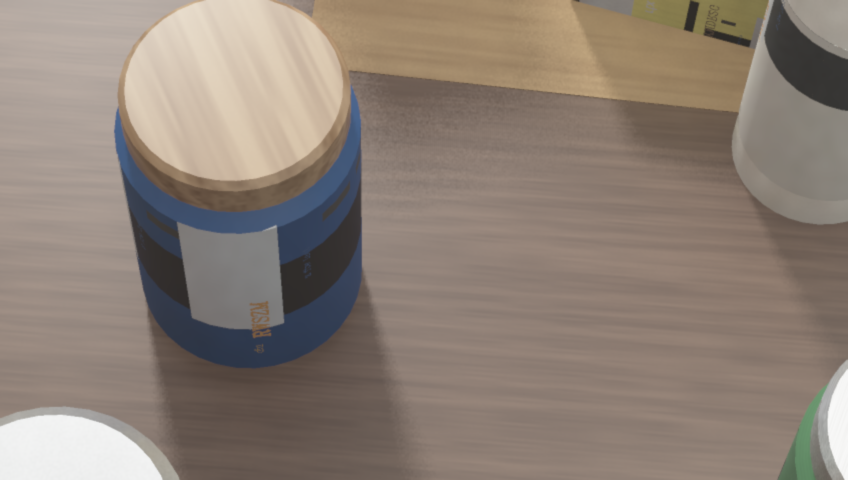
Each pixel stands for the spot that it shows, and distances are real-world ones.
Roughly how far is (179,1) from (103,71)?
0.036 m

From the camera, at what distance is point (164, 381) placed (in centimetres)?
67.2

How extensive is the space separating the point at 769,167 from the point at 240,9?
0.180 m

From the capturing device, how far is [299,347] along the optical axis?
66.4cm

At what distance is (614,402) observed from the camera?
67.1 centimetres

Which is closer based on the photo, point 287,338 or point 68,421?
point 68,421

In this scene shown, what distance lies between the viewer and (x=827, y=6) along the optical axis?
1.995 feet

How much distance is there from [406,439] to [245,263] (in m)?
0.088

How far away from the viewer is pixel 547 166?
0.710m

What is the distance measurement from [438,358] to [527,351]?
2.7cm

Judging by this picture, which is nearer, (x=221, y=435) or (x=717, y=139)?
(x=221, y=435)

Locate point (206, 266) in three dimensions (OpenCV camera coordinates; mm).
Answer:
(-59, 7, 613)

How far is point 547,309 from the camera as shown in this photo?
2.250ft

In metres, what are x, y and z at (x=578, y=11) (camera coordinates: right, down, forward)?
(0.051, -0.075, 0.738)

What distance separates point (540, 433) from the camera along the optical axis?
0.666 meters

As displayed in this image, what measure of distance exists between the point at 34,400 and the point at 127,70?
12.4 cm

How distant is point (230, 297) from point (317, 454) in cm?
6.2

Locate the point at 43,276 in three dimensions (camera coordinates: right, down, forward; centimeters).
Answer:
(-11.7, 1.1, 68.8)

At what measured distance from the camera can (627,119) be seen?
0.719 metres

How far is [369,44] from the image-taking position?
0.730 metres

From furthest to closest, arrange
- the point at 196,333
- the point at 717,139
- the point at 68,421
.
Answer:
the point at 717,139 → the point at 196,333 → the point at 68,421

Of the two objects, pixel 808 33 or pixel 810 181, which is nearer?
pixel 808 33

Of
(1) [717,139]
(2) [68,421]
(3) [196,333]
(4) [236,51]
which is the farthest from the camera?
(1) [717,139]
